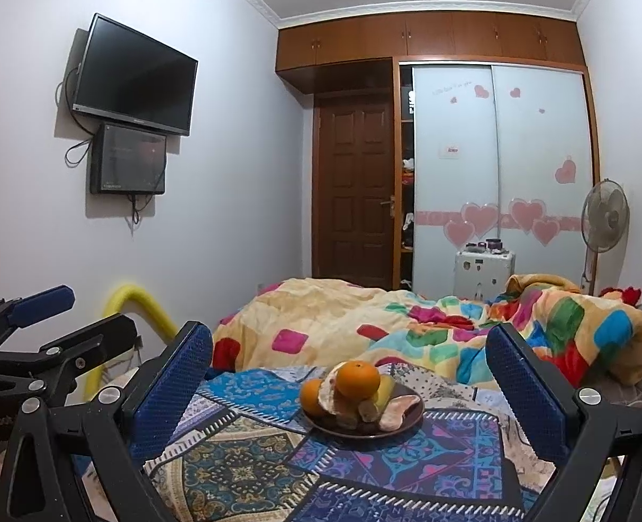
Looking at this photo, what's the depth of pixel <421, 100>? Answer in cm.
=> Maybe 210 centimetres.
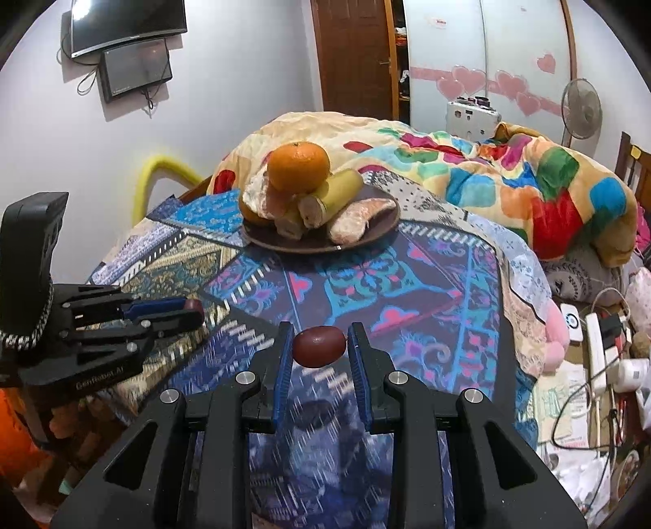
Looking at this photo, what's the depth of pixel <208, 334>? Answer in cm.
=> Maybe 19 centimetres.
